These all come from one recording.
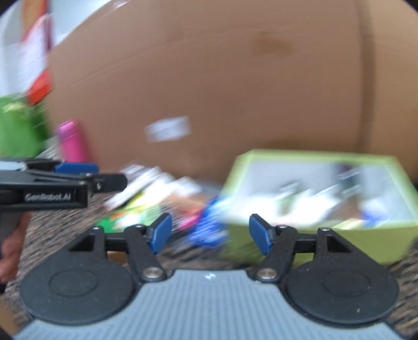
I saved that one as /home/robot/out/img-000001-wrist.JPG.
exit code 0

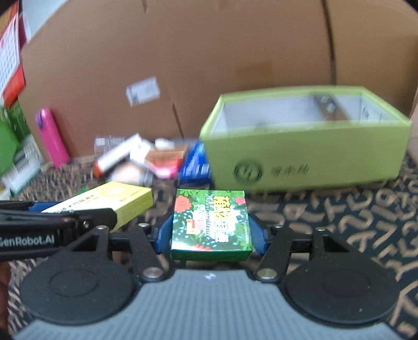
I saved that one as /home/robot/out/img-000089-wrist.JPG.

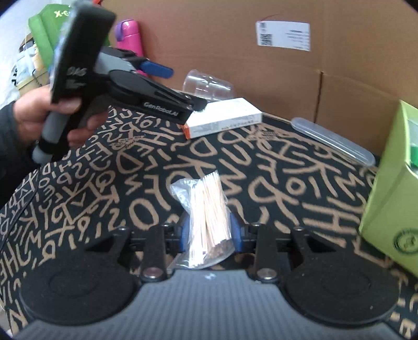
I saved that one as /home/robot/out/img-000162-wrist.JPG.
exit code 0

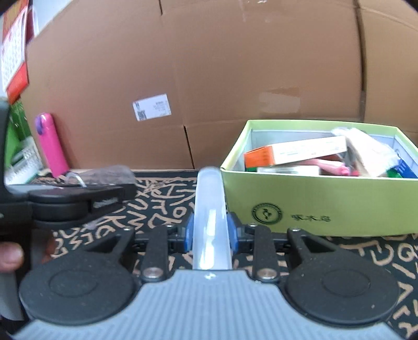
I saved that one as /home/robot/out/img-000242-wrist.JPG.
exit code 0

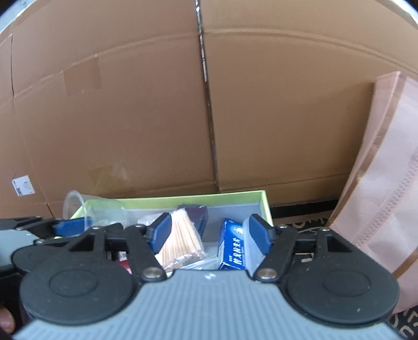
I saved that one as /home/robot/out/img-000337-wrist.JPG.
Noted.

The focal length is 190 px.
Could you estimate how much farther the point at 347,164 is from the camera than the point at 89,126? The point at 347,164 sits deeper in the scene than the point at 89,126, by 0.053 metres.
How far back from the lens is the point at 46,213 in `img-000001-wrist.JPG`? The point at 46,213 in `img-000001-wrist.JPG` sits 0.391 metres from the camera.
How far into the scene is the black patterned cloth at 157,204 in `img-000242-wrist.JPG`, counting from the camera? The black patterned cloth at 157,204 in `img-000242-wrist.JPG` sits 0.326 metres from the camera.
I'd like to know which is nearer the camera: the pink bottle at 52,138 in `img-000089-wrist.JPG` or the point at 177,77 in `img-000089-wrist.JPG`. Comparing the pink bottle at 52,138 in `img-000089-wrist.JPG` with the point at 177,77 in `img-000089-wrist.JPG`, the nearer to the camera is the point at 177,77 in `img-000089-wrist.JPG`.
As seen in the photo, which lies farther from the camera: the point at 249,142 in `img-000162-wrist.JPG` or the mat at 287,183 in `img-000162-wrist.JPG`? Of the point at 249,142 in `img-000162-wrist.JPG` and the mat at 287,183 in `img-000162-wrist.JPG`, the one sitting further away is the point at 249,142 in `img-000162-wrist.JPG`.
